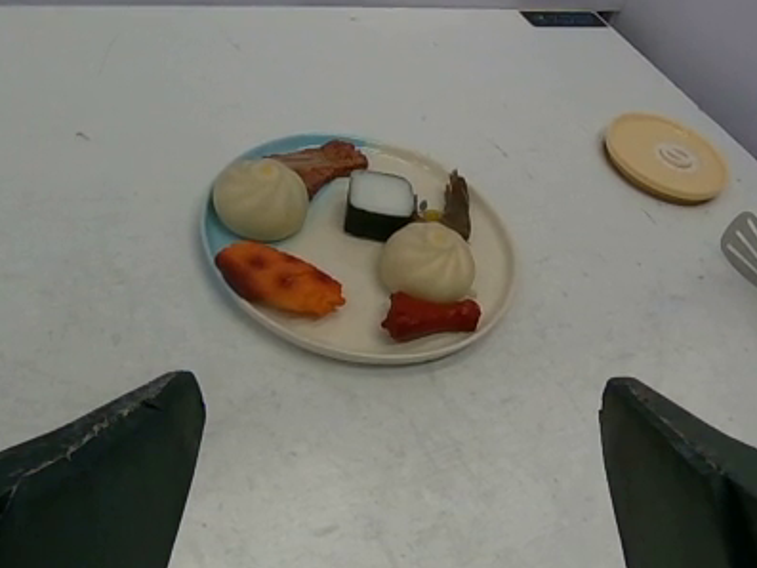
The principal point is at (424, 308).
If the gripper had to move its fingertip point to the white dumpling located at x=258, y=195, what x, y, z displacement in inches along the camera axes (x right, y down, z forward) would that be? (-3.7, -3.3, 11.9)
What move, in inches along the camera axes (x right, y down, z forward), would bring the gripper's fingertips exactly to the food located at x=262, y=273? (-3.4, -1.4, 10.9)
